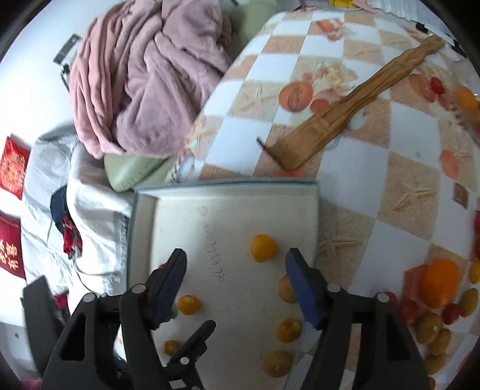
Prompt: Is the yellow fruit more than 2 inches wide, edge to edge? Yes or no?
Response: No

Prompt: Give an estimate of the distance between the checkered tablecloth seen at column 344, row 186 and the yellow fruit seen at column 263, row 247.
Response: 3.4 inches

